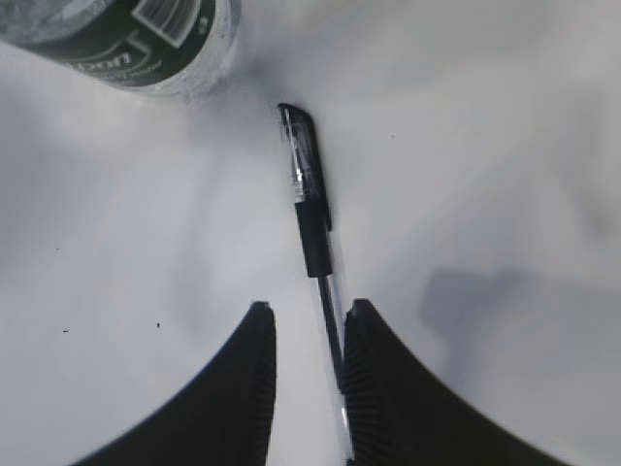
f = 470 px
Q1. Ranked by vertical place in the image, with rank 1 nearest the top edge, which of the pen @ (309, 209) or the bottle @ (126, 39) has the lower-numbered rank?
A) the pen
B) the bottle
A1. B

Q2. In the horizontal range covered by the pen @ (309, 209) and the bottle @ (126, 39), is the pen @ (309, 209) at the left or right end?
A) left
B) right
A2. B

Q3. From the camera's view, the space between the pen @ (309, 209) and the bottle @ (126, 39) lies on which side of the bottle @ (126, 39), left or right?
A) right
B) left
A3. A

